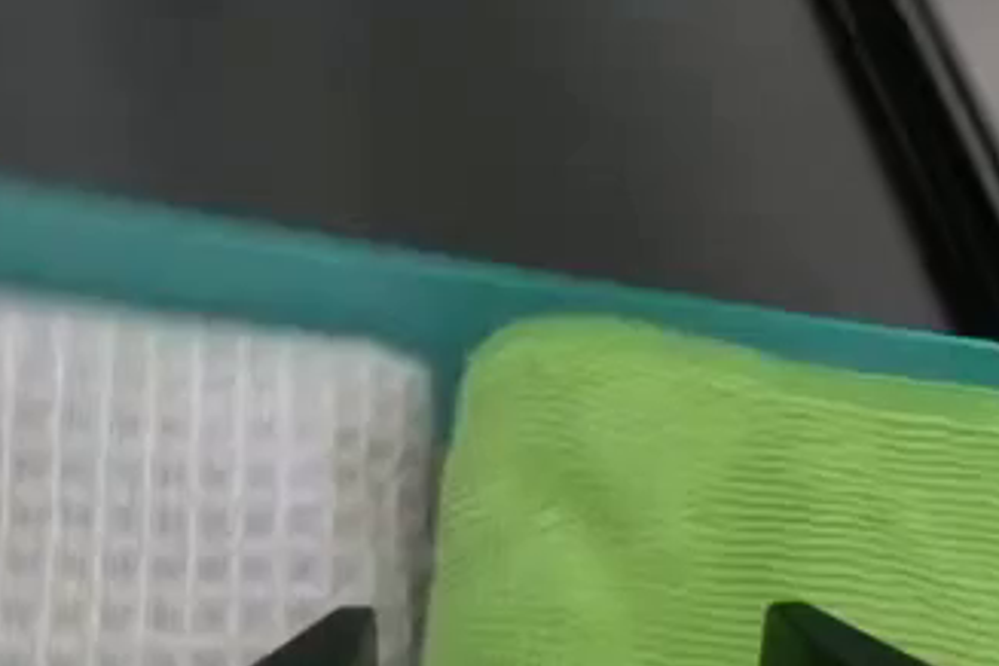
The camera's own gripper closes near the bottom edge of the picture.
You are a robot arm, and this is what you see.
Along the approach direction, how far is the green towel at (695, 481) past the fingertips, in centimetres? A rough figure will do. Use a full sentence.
The forward distance from the fingertips along the gripper's axis to the green towel at (695, 481) is 6 centimetres.

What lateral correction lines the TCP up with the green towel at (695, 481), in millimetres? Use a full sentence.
The lateral shift required before the jaws line up with the green towel at (695, 481) is 25 millimetres to the right.

